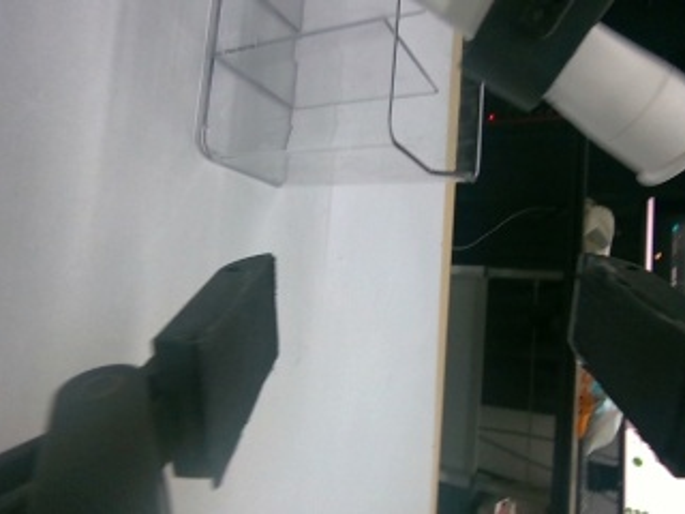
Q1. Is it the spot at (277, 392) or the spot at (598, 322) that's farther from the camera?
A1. the spot at (277, 392)

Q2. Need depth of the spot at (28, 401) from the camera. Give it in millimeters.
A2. 142 mm

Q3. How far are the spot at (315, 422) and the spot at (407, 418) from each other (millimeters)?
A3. 140 mm

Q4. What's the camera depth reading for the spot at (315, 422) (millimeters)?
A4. 271 mm

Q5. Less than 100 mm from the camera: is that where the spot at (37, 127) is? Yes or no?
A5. no

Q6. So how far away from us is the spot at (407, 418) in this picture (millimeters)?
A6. 386 mm

